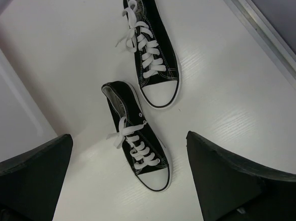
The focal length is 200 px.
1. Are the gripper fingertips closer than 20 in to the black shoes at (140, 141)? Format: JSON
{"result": true}
